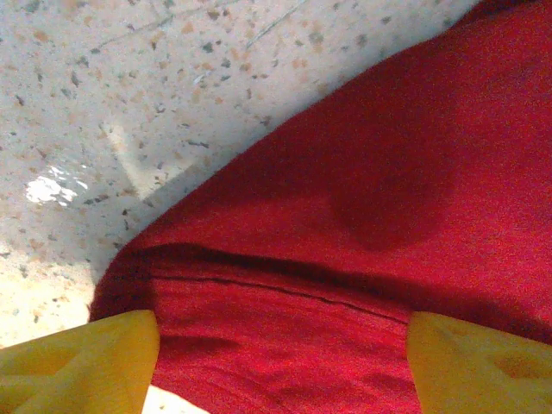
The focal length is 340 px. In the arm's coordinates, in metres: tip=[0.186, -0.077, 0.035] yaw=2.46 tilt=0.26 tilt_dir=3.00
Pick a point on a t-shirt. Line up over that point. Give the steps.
T-shirt: at (362, 198)
Where the gripper would land: (269, 298)
Error right in the image ≈ 0.029 m
Error up in the image ≈ 0.030 m
Image right, in the arm's axes = (cos(yaw), sin(yaw)) = (cos(2.46), sin(2.46)) = (-0.777, 0.630)
Image up, in the arm's axes = (-sin(yaw), cos(yaw)) = (-0.630, -0.777)
Move = error right × image right + error up × image up = 0.029 × (-0.777, 0.630) + 0.030 × (-0.630, -0.777) = (-0.041, -0.005) m
Goal = tip + move = (0.186, -0.077) + (-0.041, -0.005) = (0.145, -0.082) m
Distance to move = √((-0.041)² + (-0.005)²) = 0.041 m
Lined up to begin with (within 0.02 m)? 0.041 ≥ 0.02, so no
